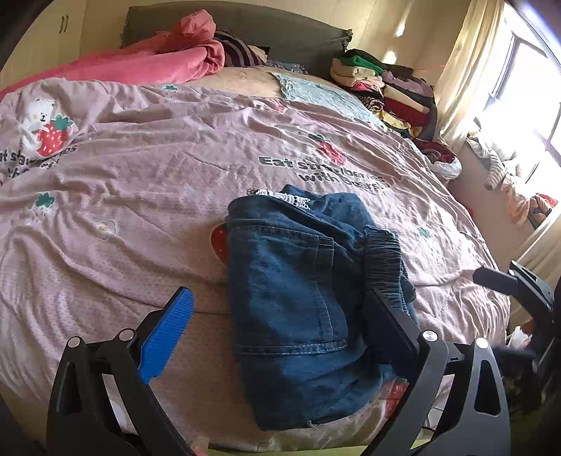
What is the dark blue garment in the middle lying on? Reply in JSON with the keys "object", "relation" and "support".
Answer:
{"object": "dark blue garment", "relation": "on", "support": "bed"}
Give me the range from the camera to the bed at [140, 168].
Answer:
23.9 centimetres
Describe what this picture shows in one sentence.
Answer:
A bedroom seen from above a bed with a pale pink strawberry-print cover, with a dark blue piece of clothing laid on it, a pile of folded clothes near the far corner, a bright window on the right, and black and blue gripper parts at the bottom edge.
